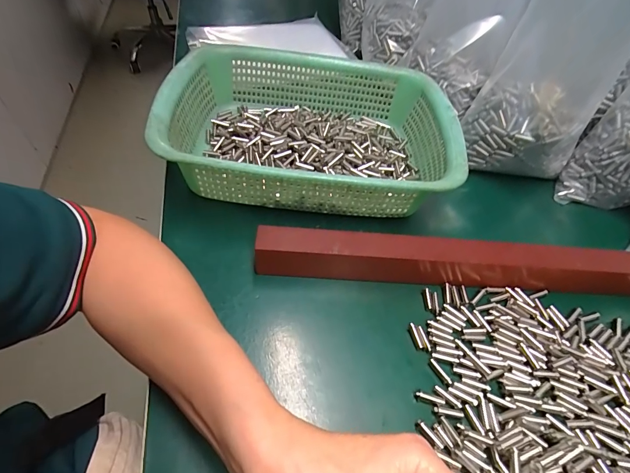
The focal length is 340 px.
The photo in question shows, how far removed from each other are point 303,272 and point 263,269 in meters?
0.035

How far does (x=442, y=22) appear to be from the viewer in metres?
0.421

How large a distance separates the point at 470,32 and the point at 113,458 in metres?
0.614

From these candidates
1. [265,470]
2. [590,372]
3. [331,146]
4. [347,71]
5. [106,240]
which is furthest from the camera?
[347,71]

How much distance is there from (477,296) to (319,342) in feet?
0.492

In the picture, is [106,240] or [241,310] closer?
[106,240]

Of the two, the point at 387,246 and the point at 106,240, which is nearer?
the point at 106,240

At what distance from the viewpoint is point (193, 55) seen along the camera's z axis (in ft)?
1.235

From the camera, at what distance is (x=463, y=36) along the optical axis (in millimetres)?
423

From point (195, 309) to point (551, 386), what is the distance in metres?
0.268

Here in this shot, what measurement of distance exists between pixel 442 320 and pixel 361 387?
0.298ft

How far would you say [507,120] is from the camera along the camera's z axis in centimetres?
37.8

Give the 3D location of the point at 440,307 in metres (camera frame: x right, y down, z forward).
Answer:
(0.109, 0.062, 0.297)

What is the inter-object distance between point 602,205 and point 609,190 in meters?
0.027

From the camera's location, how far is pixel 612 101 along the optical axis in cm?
40.1

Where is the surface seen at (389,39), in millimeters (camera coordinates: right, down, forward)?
(113, -297, 517)

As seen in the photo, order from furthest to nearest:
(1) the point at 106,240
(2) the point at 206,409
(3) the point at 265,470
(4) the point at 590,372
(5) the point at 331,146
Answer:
(5) the point at 331,146
(4) the point at 590,372
(1) the point at 106,240
(2) the point at 206,409
(3) the point at 265,470

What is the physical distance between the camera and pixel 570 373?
268 mm

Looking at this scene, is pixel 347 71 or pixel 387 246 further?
pixel 347 71

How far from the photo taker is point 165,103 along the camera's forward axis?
31.5cm

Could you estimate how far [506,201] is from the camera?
1.479 feet

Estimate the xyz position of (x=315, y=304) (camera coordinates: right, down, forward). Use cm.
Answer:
(0.1, 5.8, 29.0)

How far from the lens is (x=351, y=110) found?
0.455 metres
